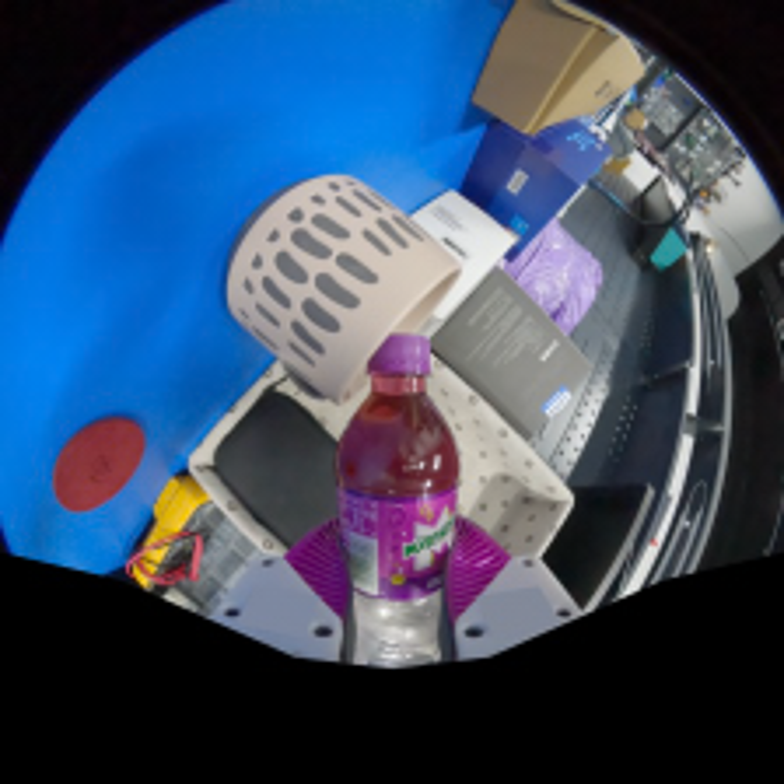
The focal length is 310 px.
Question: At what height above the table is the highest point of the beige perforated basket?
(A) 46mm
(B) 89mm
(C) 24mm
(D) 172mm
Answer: B

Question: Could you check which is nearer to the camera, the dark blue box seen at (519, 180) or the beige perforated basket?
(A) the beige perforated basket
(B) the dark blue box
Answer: A

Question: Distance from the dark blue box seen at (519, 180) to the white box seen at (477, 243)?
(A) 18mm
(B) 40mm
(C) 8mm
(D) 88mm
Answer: D

